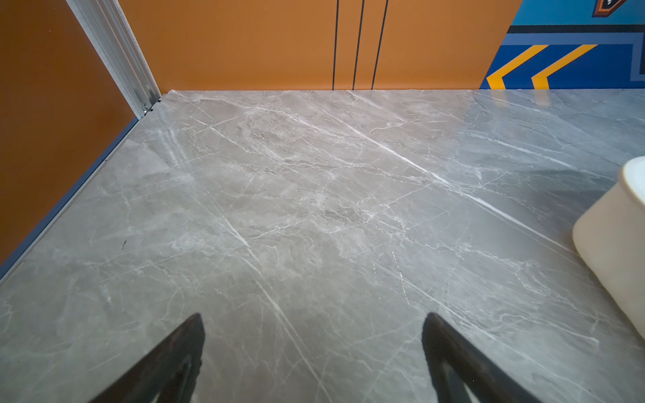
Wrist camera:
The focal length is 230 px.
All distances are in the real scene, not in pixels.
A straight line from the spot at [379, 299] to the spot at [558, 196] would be 0.23 m long.
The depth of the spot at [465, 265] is 0.19 m.
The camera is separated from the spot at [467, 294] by 0.17 m.
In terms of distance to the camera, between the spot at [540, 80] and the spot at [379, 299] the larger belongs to the spot at [540, 80].
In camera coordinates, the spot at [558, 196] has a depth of 0.23 m.
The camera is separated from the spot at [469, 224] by 0.21 m.
